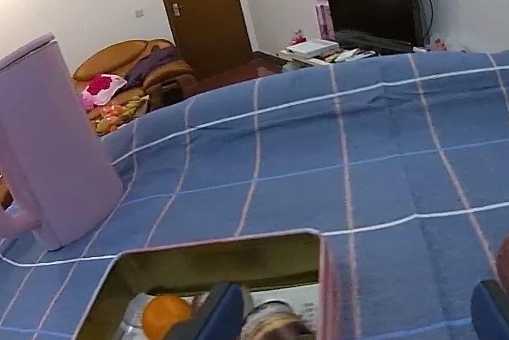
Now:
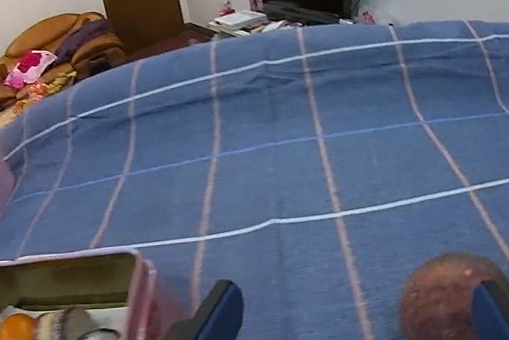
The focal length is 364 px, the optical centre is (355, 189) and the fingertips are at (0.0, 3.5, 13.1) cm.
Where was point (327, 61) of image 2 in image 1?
[437, 84]
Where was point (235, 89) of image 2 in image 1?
[358, 107]
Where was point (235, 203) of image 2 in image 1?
[376, 202]
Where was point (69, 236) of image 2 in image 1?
[204, 231]
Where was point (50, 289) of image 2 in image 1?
[188, 278]
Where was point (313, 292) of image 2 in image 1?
[460, 269]
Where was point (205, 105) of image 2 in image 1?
[329, 121]
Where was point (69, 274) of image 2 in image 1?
[210, 263]
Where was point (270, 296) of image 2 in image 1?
[424, 273]
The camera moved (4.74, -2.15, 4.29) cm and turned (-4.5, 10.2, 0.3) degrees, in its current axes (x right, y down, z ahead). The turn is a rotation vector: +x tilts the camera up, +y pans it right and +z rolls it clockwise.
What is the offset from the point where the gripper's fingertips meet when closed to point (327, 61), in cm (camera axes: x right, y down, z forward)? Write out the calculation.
Match in image 1: (437, 84)
Lens distortion: too large to triangulate
Depth ≈ 32.1 cm
Right of the camera ≈ -2.6 cm
Down from the camera ≈ -11.8 cm
Offset = (right, down, depth) − fingertips = (-2.6, -11.8, 32.1) − (0.0, 3.5, 13.1) = (-2.6, -15.3, 19.0) cm
Would closing now pinch that exact spot? no
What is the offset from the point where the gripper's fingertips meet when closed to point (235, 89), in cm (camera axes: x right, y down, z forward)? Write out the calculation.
Match in image 1: (358, 107)
Lens distortion: too large to triangulate
Depth ≈ 31.0 cm
Right of the camera ≈ -10.9 cm
Down from the camera ≈ -9.1 cm
Offset = (right, down, depth) − fingertips = (-10.9, -9.1, 31.0) − (0.0, 3.5, 13.1) = (-10.9, -12.6, 17.9) cm
Would closing now pinch that exact spot? no
